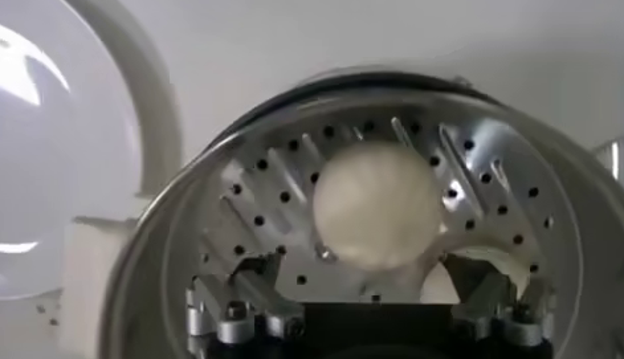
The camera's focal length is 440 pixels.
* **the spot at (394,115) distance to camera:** 260 mm
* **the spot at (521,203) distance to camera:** 273 mm
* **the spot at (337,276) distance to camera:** 295 mm
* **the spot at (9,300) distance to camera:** 481 mm
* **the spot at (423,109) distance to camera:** 258 mm
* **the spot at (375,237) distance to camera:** 239 mm
